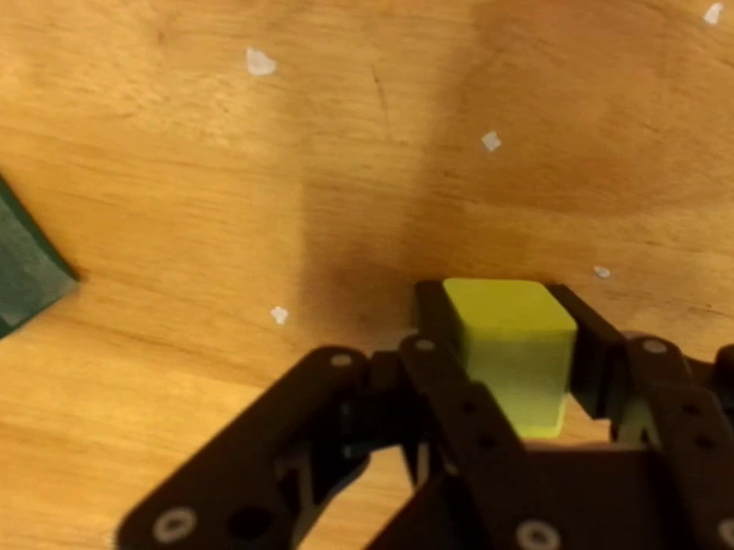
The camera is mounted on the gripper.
- Calculate the distance from the spot at (175, 204) to the yellow block @ (518, 352).
- 10.4 centimeters
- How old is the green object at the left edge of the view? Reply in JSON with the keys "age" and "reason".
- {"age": null, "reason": "The photo can't show how old it is."}
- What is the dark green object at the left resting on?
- It is resting on a wooden surface.
- does the spot at (164, 45) sit closer to the lens than the spot at (157, 504) does
Write 1 for yes and 0 for no.
- 0
- Between the spot at (483, 230) and the spot at (157, 504), what's the distance?
- 10.9 centimeters
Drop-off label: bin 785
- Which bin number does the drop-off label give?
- Bin 785
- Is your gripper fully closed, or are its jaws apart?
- Its jaws are apart, with a yellow block between them.
